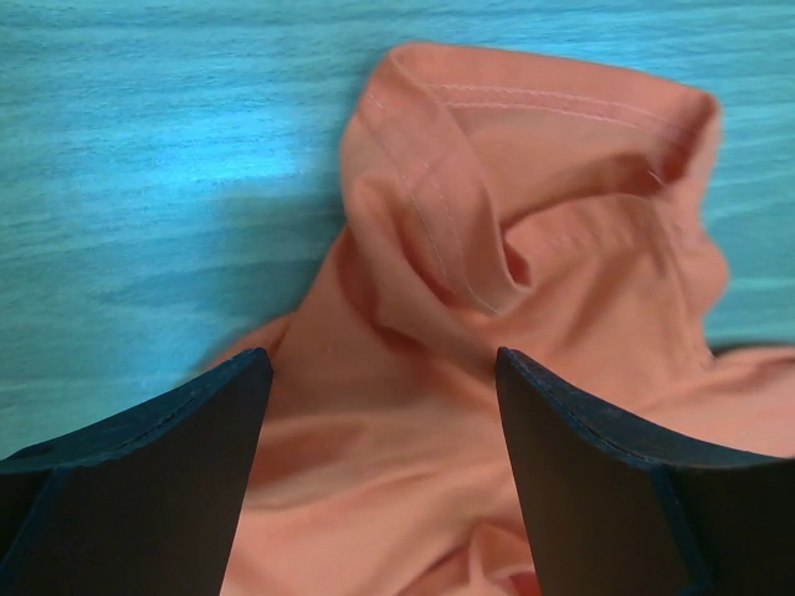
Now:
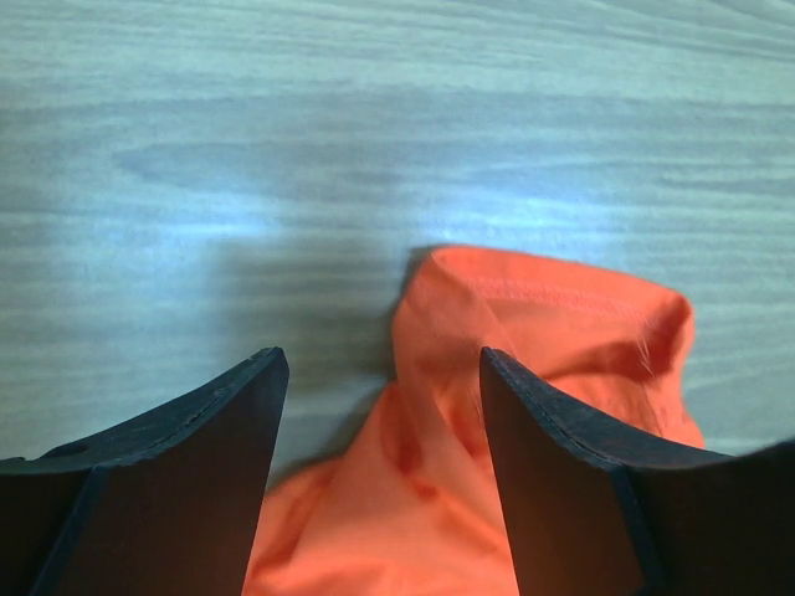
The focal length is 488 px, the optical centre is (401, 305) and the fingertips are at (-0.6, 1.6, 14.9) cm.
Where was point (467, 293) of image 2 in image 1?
[430, 106]
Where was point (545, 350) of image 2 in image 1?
[529, 169]
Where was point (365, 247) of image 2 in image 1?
[301, 49]
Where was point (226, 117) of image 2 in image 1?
out of view
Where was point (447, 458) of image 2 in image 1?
[419, 308]
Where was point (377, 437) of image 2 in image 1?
[336, 282]
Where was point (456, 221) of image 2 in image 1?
[414, 8]
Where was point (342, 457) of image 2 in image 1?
[299, 307]
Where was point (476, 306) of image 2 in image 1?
[441, 121]
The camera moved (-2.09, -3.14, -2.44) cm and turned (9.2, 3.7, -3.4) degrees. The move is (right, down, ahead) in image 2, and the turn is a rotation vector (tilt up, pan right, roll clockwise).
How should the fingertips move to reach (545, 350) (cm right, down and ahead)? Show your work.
Match in image 1: (529, 169)
Lens distortion: small
Corrected for the turn = (529, 169) rotated by (-9.2, -3.7, 3.4) degrees = (498, 258)
Parallax in y = 258 − 350 = -92 px
Pixels from centre = 258 − 305 = -47 px
Depth = (focal length × move down − pixels from centre × move ahead) / parallax = (488 × (-3.14) − (-47) × (-2.44)) / (-92) = (-1532.32 − 114.68) / (-92) = -1647 / (-92) = 17.9 cm
Right of the camera = (x − centre x) × depth / focal length = (545 − 401) × 17.9 / 488 = 5.3 cm
Down from the camera = (y − centre y) × depth / focal length = (350 − 305) × 17.9 / 488 = 1.7 cm
Offset = (right, down, depth) − fingertips = (5.3, 1.7, 17.9) − (-0.6, 1.6, 14.9) = (5.9, 0.1, 3.0) cm
Between the fingers? no
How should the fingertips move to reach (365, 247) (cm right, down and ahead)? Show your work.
Match in image 1: (301, 49)
Lens distortion: small
Corrected for the turn = (301, 49) rotated by (-9.2, -3.7, 3.4) degrees = (288, 133)
Parallax in y = 133 − 247 = -114 px
Pixels from centre = 133 − 305 = -172 px
Depth = (focal length × move down − pixels from centre × move ahead) / parallax = (488 × (-3.14) − (-172) × (-2.44)) / (-114) = (-1532.32 − 419.68) / (-114) = -1952 / (-114) = 17.1 cm
Right of the camera = (x − centre x) × depth / focal length = (365 − 401) × 17.1 / 488 = -1.3 cm
Down from the camera = (y − centre y) × depth / focal length = (247 − 305) × 17.1 / 488 = -2.0 cm
Offset = (right, down, depth) − fingertips = (-1.3, -2.0, 17.1) − (-0.6, 1.6, 14.9) = (-0.7, -3.6, 2.2) cm
Between the fingers? no
